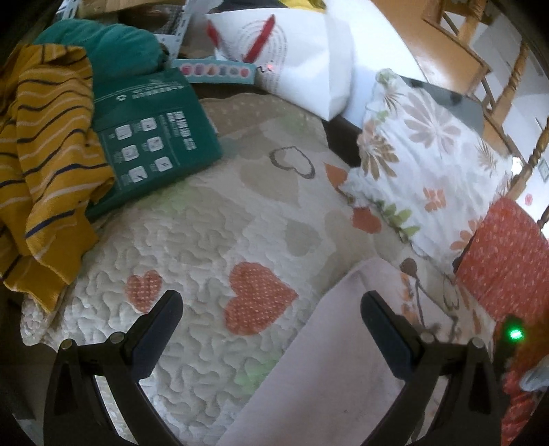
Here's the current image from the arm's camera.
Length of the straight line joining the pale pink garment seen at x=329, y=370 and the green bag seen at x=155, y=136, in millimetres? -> Best guess: 382 millimetres.
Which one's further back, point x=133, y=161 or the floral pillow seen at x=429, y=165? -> The more distant is the floral pillow seen at x=429, y=165.
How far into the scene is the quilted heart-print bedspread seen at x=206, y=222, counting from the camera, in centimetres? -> Its depth is about 26.5 centimetres.
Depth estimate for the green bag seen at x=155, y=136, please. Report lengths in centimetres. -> The camera is 24.3 centimetres from the green bag seen at x=155, y=136.
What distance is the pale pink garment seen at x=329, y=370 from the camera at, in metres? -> Around 0.206 metres.
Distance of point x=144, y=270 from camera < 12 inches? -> Yes
